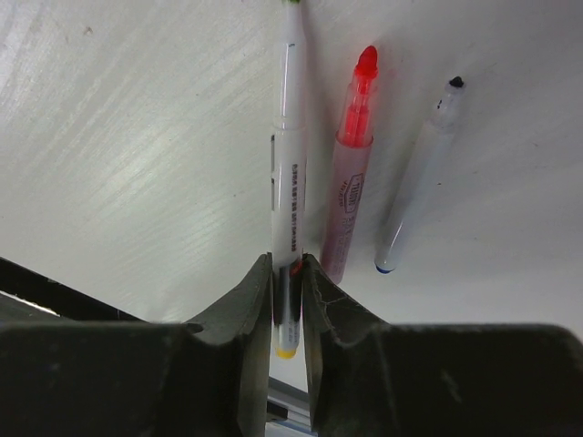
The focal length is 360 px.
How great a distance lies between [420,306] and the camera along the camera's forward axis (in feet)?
0.59

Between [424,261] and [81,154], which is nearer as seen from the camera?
[81,154]

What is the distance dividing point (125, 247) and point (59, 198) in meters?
0.04

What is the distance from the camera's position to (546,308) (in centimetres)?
16.8

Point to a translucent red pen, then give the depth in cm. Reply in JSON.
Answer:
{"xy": [351, 173], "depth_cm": 10.8}

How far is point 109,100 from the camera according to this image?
0.349ft

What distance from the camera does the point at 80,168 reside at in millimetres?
131

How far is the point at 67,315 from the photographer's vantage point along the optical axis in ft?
0.80

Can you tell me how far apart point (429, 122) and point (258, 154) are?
5.2cm

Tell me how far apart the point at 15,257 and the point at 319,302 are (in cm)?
18.4

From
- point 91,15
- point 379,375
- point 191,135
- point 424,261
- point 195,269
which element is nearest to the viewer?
point 379,375

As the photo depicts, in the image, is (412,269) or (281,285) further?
(412,269)

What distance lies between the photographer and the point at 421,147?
0.10m

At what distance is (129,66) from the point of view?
0.10m

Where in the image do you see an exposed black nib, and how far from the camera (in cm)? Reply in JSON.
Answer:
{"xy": [456, 82], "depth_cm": 8.8}

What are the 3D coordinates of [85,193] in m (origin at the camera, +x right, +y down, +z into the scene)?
(-0.082, -0.010, 0.141)

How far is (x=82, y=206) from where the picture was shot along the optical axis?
0.15 meters

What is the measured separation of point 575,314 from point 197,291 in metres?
0.19

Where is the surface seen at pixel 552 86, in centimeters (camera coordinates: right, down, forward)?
(6.6, -3.3, 8.9)
